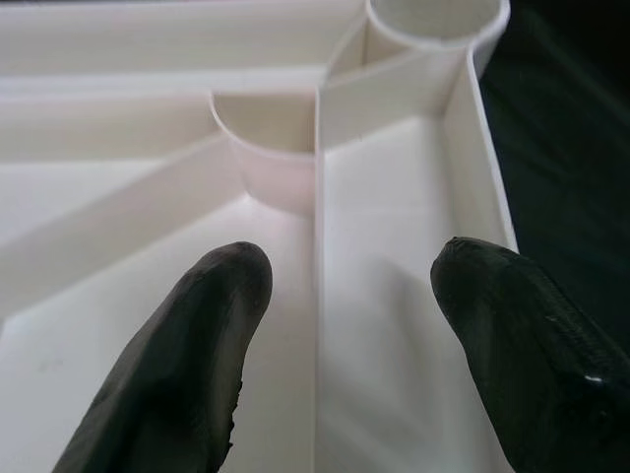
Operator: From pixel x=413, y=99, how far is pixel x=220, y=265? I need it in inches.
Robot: 4.3in
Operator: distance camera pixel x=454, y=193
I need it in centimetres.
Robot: 14.4cm
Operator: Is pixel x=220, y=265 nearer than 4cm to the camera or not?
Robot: No
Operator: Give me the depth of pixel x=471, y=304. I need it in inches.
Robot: 3.1in
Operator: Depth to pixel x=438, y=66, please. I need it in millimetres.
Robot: 149mm
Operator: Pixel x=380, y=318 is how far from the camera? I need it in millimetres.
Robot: 120mm
